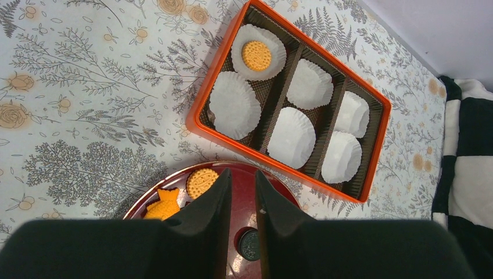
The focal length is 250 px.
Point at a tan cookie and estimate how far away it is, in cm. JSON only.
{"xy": [256, 52], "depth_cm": 38.8}
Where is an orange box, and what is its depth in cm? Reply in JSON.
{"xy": [257, 14], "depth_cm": 36.8}
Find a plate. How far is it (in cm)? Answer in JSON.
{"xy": [243, 268], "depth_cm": 37.5}
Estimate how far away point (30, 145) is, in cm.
27.7
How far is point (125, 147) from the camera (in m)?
0.318
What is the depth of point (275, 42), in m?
0.400
